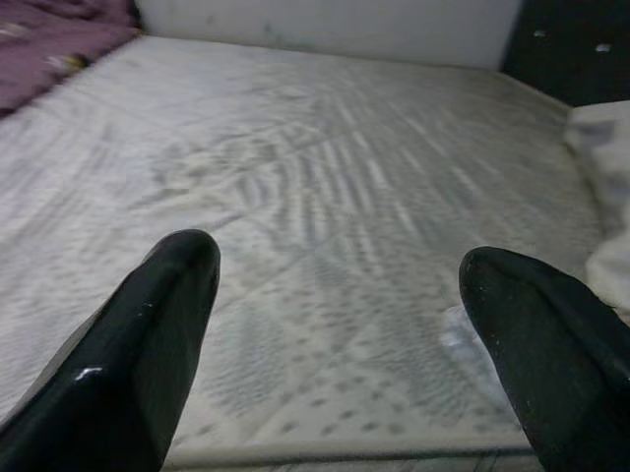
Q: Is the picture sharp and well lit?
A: No, it is rather dim and the background is blurry.
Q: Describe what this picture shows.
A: Two dark gripper fingers reach over a pale, patterned flat surface, with purple fabric at the upper left and whitish material at the right.
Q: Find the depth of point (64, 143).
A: 580 mm
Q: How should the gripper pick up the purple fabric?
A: Pinch a loose fold gently
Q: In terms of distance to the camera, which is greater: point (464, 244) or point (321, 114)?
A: point (321, 114)
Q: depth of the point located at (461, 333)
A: 350 mm
